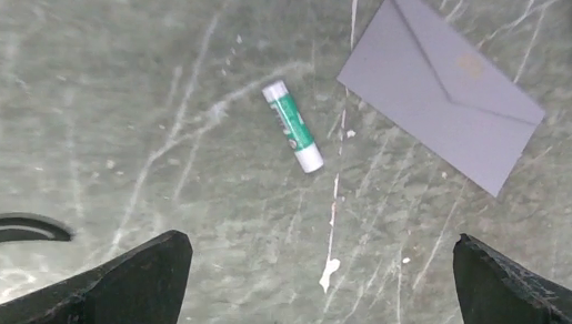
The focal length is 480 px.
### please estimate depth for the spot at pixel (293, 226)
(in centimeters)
43.9 cm

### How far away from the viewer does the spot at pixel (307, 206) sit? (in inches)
17.3 in

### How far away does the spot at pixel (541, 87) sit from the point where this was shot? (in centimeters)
49.9 cm

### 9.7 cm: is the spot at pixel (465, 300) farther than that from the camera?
yes

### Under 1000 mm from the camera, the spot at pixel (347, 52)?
yes

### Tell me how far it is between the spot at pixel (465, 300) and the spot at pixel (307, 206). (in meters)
0.315 m

